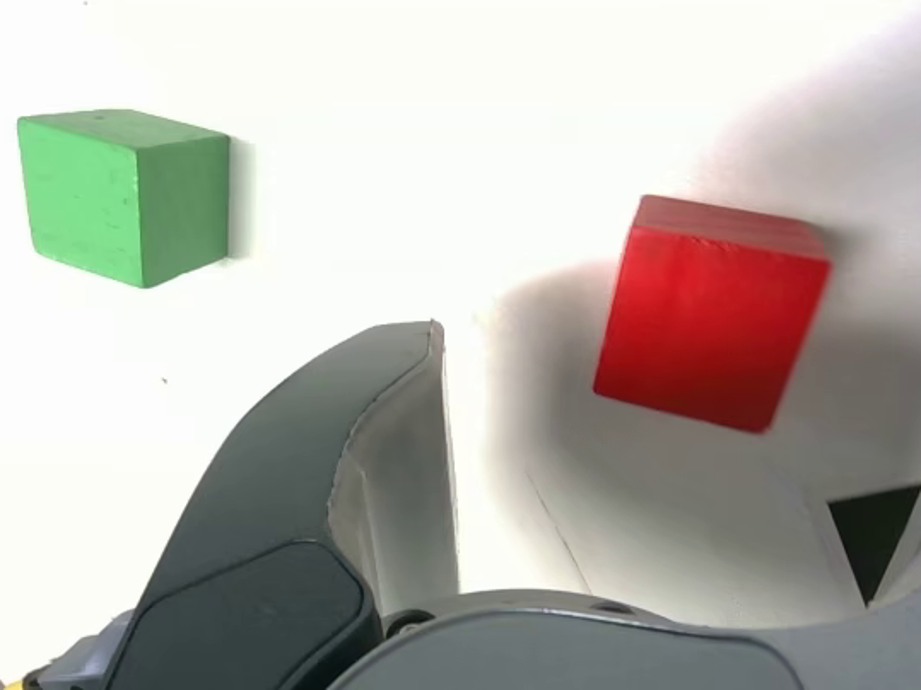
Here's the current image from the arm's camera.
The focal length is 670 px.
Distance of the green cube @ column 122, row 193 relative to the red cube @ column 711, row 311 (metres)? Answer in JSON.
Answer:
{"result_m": 0.152}
